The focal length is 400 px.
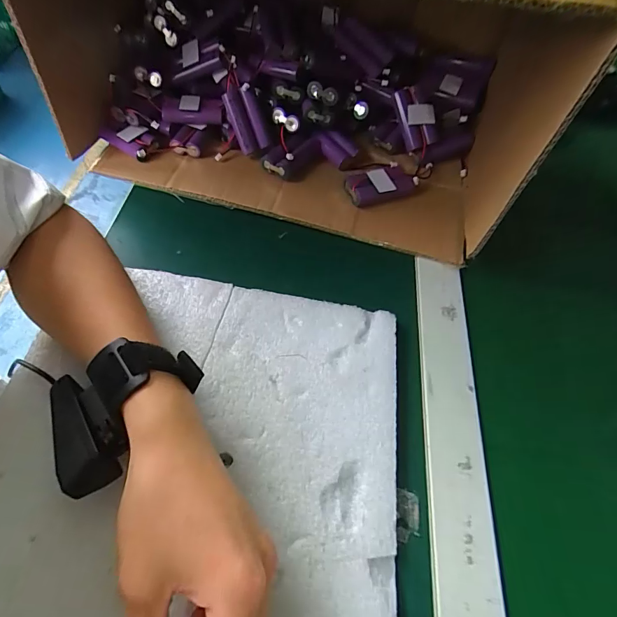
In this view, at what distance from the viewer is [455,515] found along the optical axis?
0.938 ft

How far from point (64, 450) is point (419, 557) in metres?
0.226

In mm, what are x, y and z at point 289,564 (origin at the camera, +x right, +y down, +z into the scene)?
(-13, 150, 251)

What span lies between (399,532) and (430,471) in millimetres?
46

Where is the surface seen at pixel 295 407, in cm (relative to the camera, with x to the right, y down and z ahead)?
(-1.2, 6.9, 29.5)

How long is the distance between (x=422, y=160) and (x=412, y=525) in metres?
0.356

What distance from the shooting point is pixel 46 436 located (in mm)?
257

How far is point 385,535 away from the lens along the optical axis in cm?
26.4

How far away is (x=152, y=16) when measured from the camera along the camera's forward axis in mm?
407

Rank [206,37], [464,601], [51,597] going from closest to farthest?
[51,597] → [464,601] → [206,37]

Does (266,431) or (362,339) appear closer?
(266,431)

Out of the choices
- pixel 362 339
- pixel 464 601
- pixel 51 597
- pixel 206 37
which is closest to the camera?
pixel 51 597

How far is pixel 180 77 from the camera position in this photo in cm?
41.3

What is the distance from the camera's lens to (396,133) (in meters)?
0.467

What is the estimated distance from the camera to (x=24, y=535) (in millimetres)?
233

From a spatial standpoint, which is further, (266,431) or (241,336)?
(241,336)

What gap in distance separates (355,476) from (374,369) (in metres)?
0.078

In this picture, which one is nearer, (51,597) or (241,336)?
(51,597)

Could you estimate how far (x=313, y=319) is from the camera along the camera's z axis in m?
0.334

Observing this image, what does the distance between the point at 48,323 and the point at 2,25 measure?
2.181m

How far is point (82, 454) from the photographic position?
8.63 inches

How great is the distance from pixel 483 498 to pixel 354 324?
14.4 cm

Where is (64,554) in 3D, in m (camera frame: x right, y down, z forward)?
(-0.145, 0.143, 0.234)
